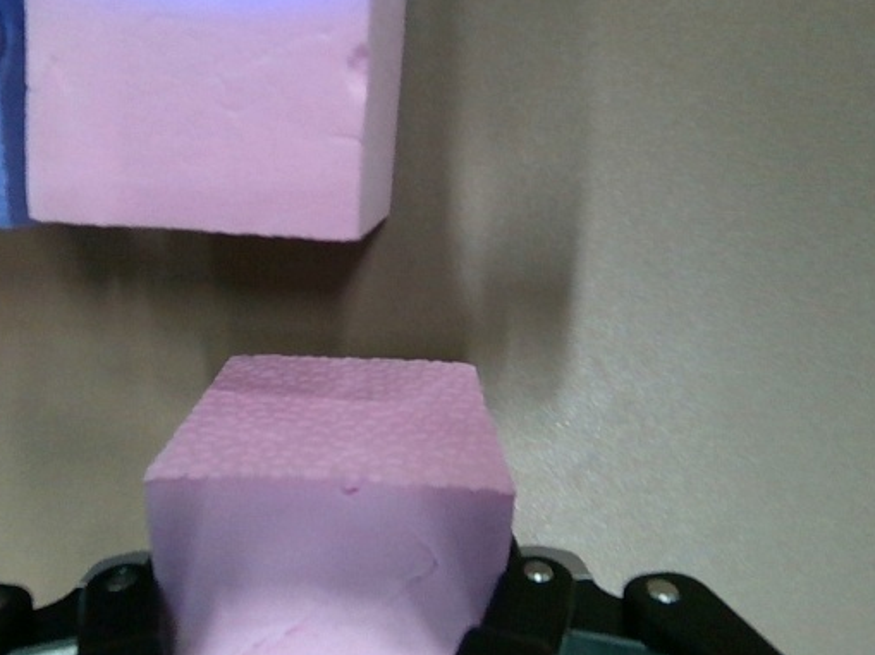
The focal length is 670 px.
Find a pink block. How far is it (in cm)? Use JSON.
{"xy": [330, 494], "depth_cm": 10.9}
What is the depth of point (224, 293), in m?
0.18
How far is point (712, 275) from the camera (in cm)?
16.5
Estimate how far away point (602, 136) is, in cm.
16.2
